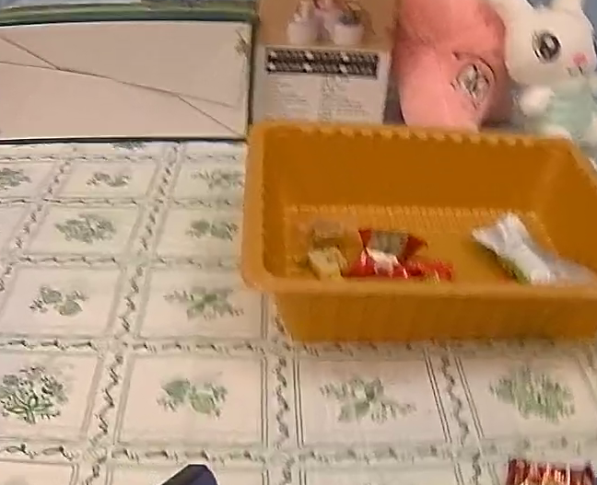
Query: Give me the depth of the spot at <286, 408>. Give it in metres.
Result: 0.378
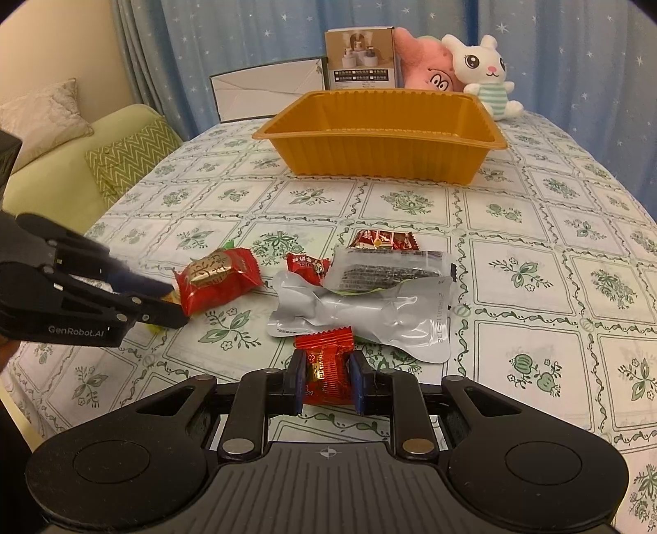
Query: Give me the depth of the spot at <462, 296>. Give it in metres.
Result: 0.197
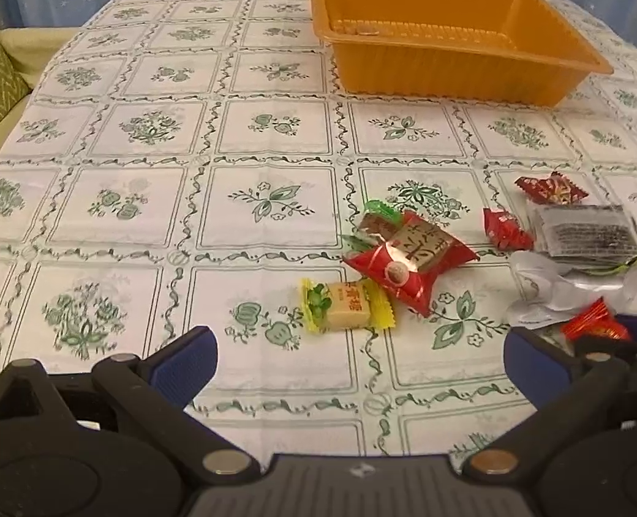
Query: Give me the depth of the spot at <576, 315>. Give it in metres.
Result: 0.220
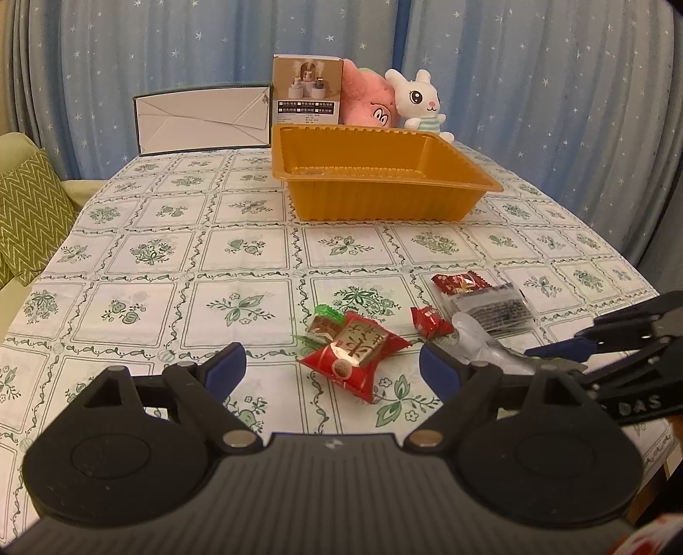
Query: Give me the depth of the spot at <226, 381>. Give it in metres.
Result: 0.111
